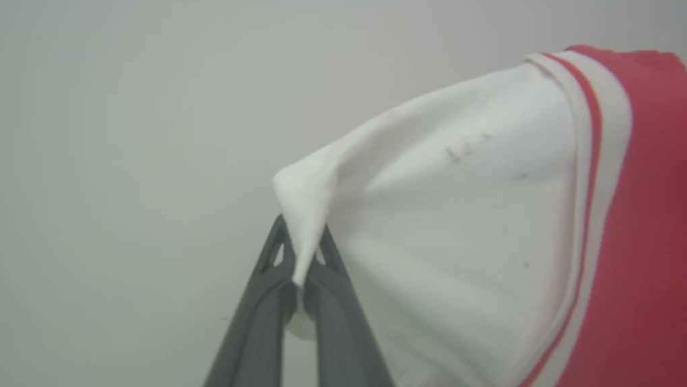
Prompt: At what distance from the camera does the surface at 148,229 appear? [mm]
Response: 328 mm.

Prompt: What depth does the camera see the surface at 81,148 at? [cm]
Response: 29.1 cm.

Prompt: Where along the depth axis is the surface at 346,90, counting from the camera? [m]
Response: 0.344 m.

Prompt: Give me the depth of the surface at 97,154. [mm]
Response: 296 mm.

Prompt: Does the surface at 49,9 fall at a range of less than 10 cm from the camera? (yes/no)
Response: No.

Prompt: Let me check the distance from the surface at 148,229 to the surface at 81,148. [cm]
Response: 10.1 cm.

